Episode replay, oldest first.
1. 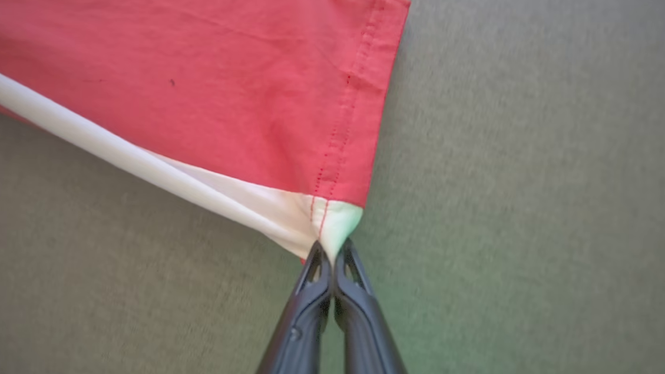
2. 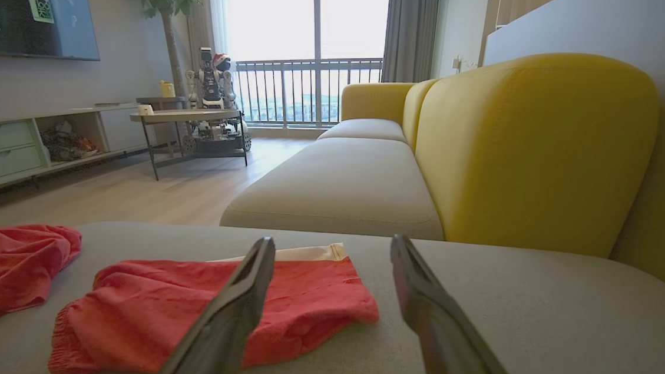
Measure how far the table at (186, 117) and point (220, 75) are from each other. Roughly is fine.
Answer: 103 centimetres
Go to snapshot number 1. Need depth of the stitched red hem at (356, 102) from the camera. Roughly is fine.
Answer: 17 centimetres
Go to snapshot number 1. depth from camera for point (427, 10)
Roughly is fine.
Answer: 22 centimetres
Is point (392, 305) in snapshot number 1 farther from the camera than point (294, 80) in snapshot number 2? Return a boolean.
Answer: false
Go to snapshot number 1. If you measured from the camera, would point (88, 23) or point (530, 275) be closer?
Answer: point (530, 275)
